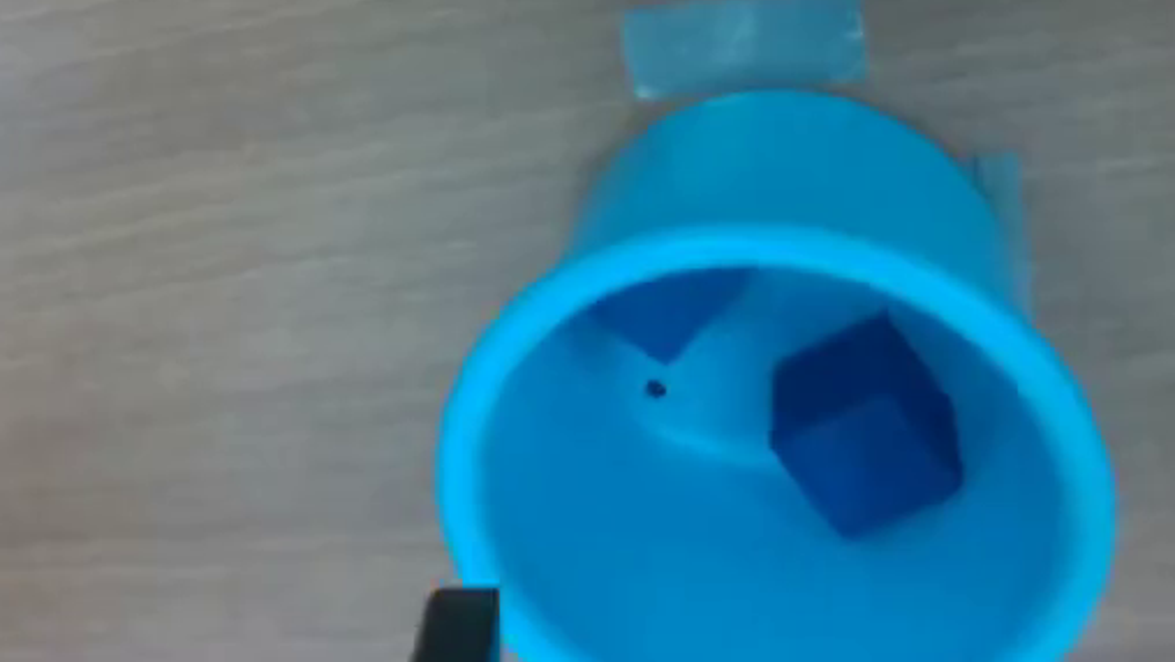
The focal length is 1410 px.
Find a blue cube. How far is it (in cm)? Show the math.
Position in the image: (866, 436)
Edges: (820, 343), (906, 515)
Apparent span = √((906 − 820)² + (515 − 343)²) = 192 px
Actual span ≈ 3.5 cm
Distance from the camera = focal length × actual span / apparent span = 1410 × 3.5 / 192 = 25.7 cm
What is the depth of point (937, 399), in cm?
26.4
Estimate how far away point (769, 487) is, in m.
0.282
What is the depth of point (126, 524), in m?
0.332
